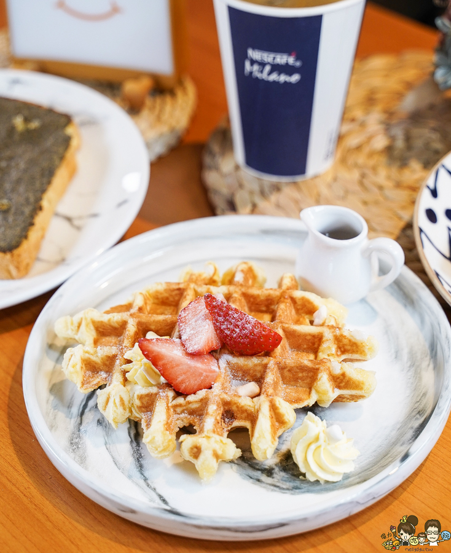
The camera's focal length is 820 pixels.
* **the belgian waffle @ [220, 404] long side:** 14.2 cm
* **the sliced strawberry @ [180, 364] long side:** 3.8 cm
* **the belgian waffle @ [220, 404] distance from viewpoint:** 35.8 cm
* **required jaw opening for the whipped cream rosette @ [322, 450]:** 2.8 cm
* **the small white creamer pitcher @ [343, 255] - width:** 5.4 cm
